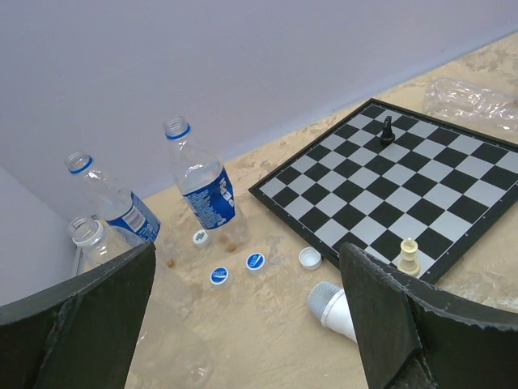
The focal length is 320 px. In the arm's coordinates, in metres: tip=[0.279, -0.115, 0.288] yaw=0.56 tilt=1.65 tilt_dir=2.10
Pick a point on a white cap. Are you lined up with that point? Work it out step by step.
White cap: at (310, 258)
Going straight down, the gripper lands: below the picture
Offset right in the picture ≈ -0.004 m
Offset up in the picture ≈ 0.167 m
Picture right, in the arm's axes = (cos(yaw), sin(yaw)) = (cos(0.56), sin(0.56)) = (0.847, 0.531)
Picture up, in the arm's axes = (-sin(yaw), cos(yaw)) = (-0.531, 0.847)
Move = offset right × picture right + offset up × picture up = -0.004 × (0.847, 0.531) + 0.167 × (-0.531, 0.847) = (-0.092, 0.139) m
Goal = tip + move = (0.279, -0.115) + (-0.092, 0.139) = (0.187, 0.024) m
Length of the move = √((-0.092)² + 0.139²) = 0.167 m
Lined up (within 0.02 m)? 0.167 ≥ 0.02, so no
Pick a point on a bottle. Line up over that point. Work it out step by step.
Bottle: at (202, 180)
Going straight down, the gripper lands: below the picture
Offset right in the picture ≈ -0.111 m
Offset up in the picture ≈ 0.223 m
Picture right, in the arm's axes = (cos(yaw), sin(yaw)) = (cos(0.56), sin(0.56)) = (0.847, 0.531)
Picture up, in the arm's axes = (-sin(yaw), cos(yaw)) = (-0.531, 0.847)
Move = offset right × picture right + offset up × picture up = -0.111 × (0.847, 0.531) + 0.223 × (-0.531, 0.847) = (-0.212, 0.130) m
Goal = tip + move = (0.279, -0.115) + (-0.212, 0.130) = (0.067, 0.015) m
Length of the move = √((-0.212)² + 0.130²) = 0.249 m
Already lined up (within 0.02 m)? 0.249 ≥ 0.02, so no
